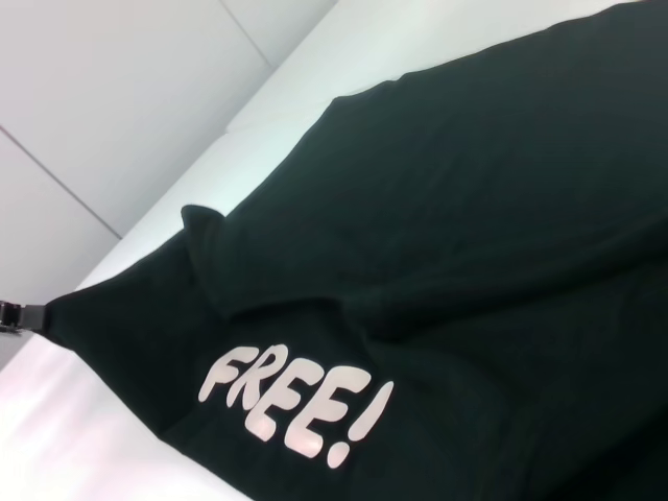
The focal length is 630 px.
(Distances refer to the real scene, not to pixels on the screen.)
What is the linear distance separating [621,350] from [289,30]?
968 mm

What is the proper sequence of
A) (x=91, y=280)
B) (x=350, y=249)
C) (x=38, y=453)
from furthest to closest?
(x=91, y=280), (x=38, y=453), (x=350, y=249)

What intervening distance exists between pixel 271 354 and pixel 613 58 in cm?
29.6

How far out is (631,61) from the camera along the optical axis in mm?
405

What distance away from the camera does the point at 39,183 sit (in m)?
0.905

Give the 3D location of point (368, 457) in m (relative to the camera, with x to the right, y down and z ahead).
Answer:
(0.013, 0.096, 0.298)

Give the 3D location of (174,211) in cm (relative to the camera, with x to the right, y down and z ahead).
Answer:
(-21.2, -5.2, 81.2)

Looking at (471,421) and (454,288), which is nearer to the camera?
(471,421)

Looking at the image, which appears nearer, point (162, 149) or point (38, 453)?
point (38, 453)

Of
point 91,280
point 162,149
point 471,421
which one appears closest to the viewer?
point 471,421

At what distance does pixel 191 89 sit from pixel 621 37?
0.732 m

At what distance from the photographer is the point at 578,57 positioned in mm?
448

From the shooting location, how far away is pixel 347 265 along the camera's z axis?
1.405 ft

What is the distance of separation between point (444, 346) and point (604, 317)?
7.9 cm

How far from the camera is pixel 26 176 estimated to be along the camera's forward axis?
0.895 m

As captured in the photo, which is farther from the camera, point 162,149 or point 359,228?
point 162,149

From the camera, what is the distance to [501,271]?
33.1 centimetres

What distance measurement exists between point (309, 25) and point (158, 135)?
0.344m

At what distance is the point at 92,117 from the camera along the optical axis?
3.073 feet

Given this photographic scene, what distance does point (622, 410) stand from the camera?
0.789 feet

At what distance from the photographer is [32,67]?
0.885 meters

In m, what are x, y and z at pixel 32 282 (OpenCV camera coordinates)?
(-0.437, 0.043, 0.907)

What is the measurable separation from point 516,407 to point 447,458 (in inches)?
1.43
